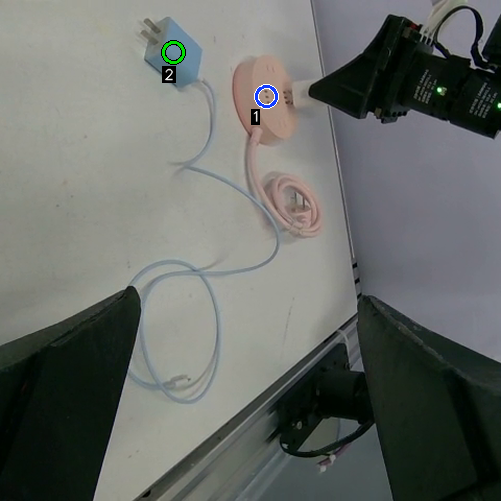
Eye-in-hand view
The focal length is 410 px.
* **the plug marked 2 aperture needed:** 46 mm.
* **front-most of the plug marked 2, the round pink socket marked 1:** The plug.
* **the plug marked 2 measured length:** 67 mm.
